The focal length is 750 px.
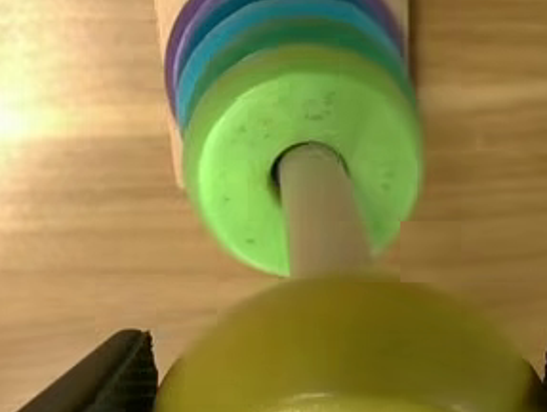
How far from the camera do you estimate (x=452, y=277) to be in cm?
31.2

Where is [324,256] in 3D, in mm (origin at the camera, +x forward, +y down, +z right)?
(119, 8, 8)

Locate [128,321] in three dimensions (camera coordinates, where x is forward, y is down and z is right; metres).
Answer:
(0.313, 0.046, -0.057)

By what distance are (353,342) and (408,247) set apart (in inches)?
9.16

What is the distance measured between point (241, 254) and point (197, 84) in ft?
0.138

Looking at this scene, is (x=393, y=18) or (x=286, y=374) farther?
(x=393, y=18)

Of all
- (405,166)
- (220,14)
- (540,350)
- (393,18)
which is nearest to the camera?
(405,166)

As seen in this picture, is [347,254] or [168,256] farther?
[168,256]

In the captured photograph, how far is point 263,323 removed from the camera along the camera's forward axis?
0.083m

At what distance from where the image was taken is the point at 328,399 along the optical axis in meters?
0.073

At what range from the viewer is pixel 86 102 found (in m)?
0.275

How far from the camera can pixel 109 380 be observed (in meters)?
0.084

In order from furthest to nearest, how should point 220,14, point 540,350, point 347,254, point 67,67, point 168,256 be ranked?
point 540,350
point 168,256
point 67,67
point 220,14
point 347,254

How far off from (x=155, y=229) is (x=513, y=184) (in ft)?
0.470

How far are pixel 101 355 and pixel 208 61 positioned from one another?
0.340 feet

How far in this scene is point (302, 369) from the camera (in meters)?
0.076

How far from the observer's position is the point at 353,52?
0.159 m

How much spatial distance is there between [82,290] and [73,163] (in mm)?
54

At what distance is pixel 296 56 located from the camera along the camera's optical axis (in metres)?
0.154

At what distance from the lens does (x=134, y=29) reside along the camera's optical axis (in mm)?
264

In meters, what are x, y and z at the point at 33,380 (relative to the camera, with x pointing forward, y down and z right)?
(0.323, 0.070, -0.097)

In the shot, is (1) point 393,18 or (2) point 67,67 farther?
(2) point 67,67

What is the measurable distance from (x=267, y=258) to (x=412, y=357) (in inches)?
3.73
